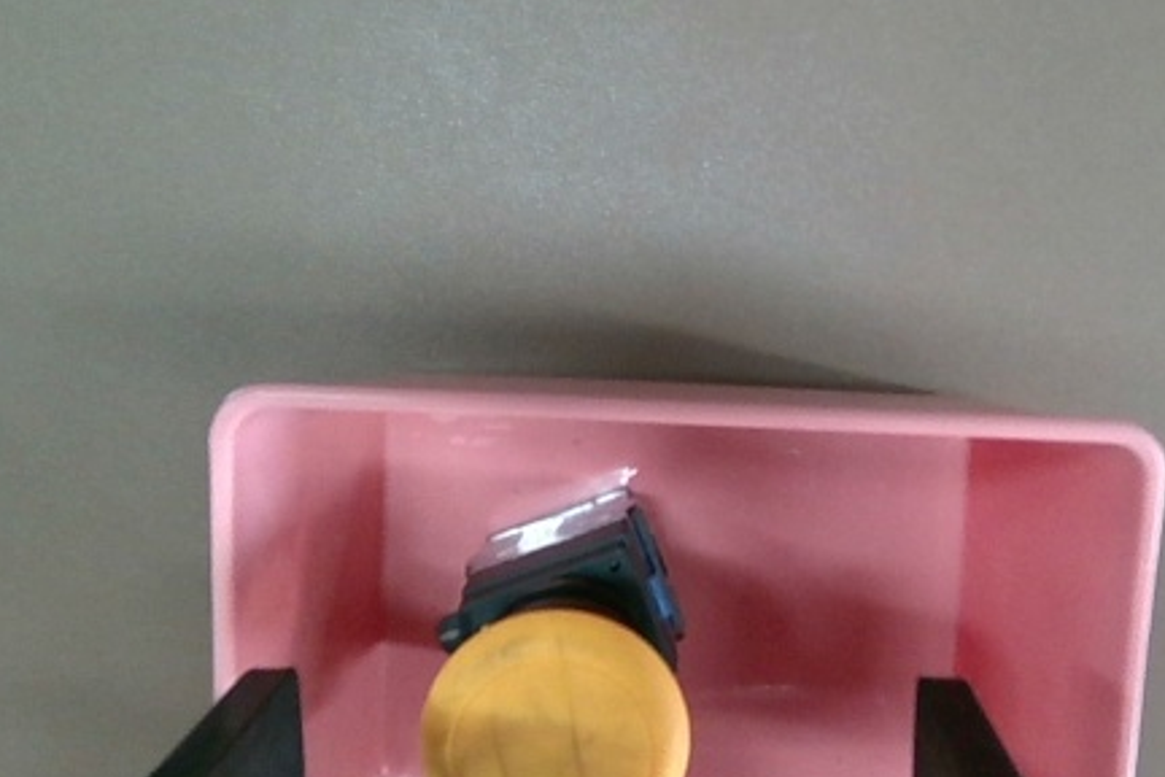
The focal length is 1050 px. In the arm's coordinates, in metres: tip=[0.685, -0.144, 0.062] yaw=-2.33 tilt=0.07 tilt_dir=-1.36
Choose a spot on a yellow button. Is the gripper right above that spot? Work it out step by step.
Yellow button: pixel (554, 737)
Spot straight below the gripper: (617, 702)
Offset right in the picture ≈ -0.008 m
Offset up in the picture ≈ 0.003 m
Picture right, in the arm's axes = (cos(yaw), sin(yaw)) = (cos(-2.33), sin(-2.33)) = (-0.688, -0.725)
Picture up, in the arm's axes = (-sin(yaw), cos(yaw)) = (0.725, -0.688)
Move = offset right × picture right + offset up × picture up = -0.008 × (-0.688, -0.725) + 0.003 × (0.725, -0.688) = (0.008, 0.004) m
New position = tip + move = (0.685, -0.144) + (0.008, 0.004) = (0.693, -0.140) m
Distance to move = √(0.008² + 0.004²) = 0.009 m
Lined up (within 0.02 m)? 0.009 < 0.02, so yes
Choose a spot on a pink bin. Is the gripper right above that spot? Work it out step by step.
Pink bin: pixel (680, 414)
Spot straight below the gripper: (617, 702)
Offset right in the picture ≈ 0.010 m
Offset up in the picture ≈ 0.046 m
Picture right, in the arm's axes = (cos(yaw), sin(yaw)) = (cos(-2.33), sin(-2.33)) = (-0.688, -0.725)
Picture up, in the arm's axes = (-sin(yaw), cos(yaw)) = (0.725, -0.688)
Move = offset right × picture right + offset up × picture up = 0.010 × (-0.688, -0.725) + 0.046 × (0.725, -0.688) = (0.026, -0.039) m
New position = tip + move = (0.685, -0.144) + (0.026, -0.039) = (0.711, -0.183) m
Distance to move = √(0.026² + (-0.039)²) = 0.047 m
Lined up (within 0.02 m)? 0.047 ≥ 0.02, so no
